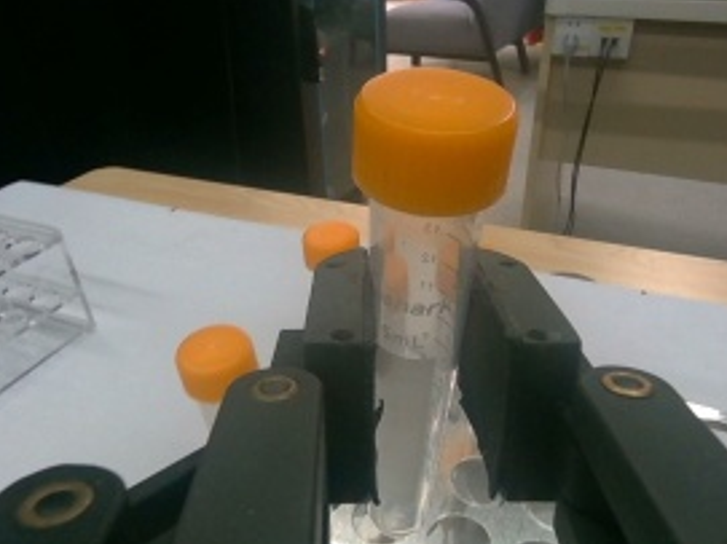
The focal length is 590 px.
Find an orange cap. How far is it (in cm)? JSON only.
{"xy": [215, 357], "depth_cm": 15.5}
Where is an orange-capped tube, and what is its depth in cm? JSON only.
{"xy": [331, 237], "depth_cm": 21.0}
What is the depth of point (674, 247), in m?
1.786
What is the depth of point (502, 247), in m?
0.493
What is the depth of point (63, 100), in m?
1.055
